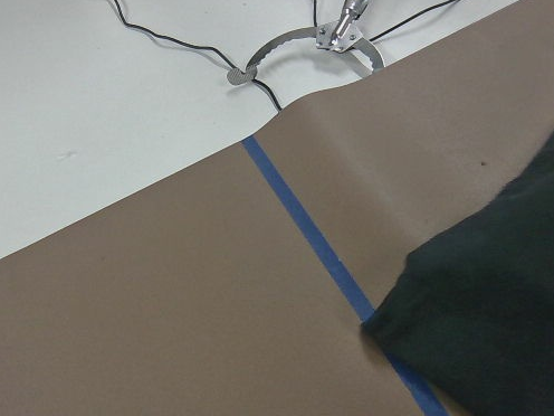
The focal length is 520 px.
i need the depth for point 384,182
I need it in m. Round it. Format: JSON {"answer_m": 0.35}
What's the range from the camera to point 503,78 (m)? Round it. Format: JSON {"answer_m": 0.38}
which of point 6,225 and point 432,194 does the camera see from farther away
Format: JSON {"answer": "point 6,225"}
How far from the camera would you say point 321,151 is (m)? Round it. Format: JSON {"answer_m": 0.37}
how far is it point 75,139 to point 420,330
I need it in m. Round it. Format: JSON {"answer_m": 0.45}
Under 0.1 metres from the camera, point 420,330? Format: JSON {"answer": false}
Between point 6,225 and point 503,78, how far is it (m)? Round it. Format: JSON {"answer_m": 0.47}
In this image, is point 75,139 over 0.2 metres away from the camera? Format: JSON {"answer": true}
